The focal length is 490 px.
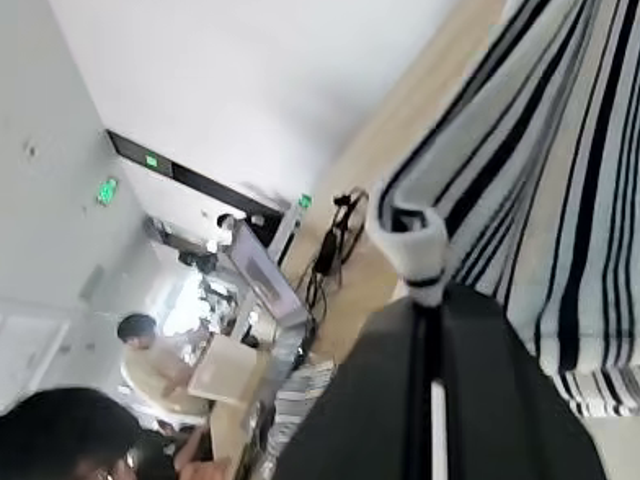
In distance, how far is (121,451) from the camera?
2.835ft

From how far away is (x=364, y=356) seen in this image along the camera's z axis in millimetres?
71

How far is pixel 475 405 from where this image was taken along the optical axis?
0.06 m

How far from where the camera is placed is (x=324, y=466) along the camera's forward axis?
0.06 m

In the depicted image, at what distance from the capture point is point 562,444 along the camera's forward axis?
0.05 metres

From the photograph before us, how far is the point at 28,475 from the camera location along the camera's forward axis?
84.0cm

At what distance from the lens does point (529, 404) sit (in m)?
0.06

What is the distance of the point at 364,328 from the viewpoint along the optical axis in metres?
0.08
